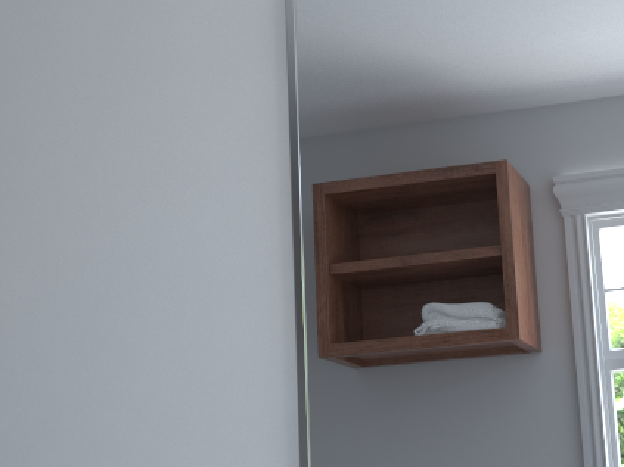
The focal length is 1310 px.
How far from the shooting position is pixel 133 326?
7.22ft

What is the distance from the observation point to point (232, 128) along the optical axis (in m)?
2.21

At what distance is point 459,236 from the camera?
6.58 ft

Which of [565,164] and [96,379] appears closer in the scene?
[565,164]

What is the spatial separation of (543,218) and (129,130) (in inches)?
29.5

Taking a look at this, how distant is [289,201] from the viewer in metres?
2.15

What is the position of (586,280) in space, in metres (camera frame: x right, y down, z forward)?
(0.41, 0.07, 1.92)

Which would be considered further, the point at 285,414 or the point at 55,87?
the point at 55,87

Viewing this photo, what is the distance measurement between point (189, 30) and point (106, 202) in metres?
0.33

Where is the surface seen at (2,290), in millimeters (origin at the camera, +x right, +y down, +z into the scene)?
(-526, 97, 2302)

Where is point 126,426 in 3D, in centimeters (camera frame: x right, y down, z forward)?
(-30, 31, 217)

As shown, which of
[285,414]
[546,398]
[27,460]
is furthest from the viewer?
[27,460]

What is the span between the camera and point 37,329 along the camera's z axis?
89.1 inches

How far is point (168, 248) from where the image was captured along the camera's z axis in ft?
7.24

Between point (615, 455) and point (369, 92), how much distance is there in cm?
69

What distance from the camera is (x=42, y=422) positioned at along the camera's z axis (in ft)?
7.30

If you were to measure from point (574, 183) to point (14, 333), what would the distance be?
985mm

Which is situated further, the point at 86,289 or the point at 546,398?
the point at 86,289

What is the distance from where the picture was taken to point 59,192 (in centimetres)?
230

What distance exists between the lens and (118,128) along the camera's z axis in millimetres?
2285

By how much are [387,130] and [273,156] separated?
0.68 feet

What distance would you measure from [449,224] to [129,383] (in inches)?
23.4

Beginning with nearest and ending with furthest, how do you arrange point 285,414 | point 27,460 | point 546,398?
point 546,398 < point 285,414 < point 27,460
